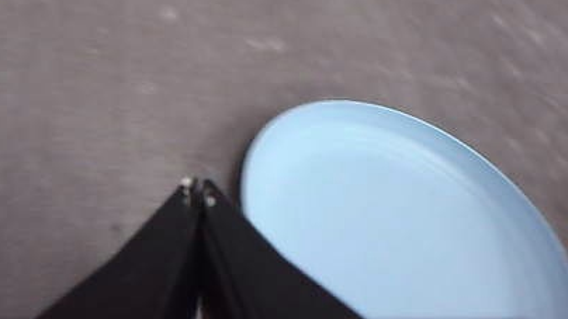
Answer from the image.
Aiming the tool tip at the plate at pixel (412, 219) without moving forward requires 13.1 centimeters right and 15.0 centimeters down.
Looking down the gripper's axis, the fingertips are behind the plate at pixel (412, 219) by 22.0 centimeters.
